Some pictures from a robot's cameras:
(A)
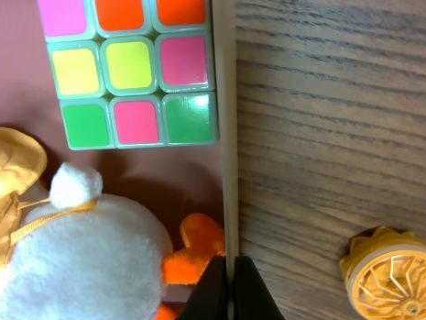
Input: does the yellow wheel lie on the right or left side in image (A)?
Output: Right
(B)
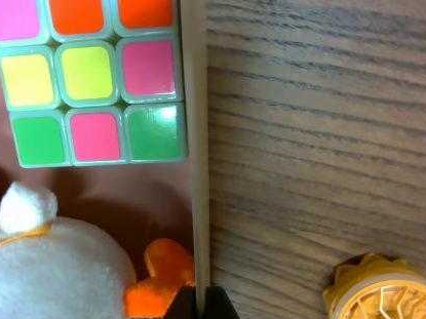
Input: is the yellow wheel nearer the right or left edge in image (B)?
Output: Right
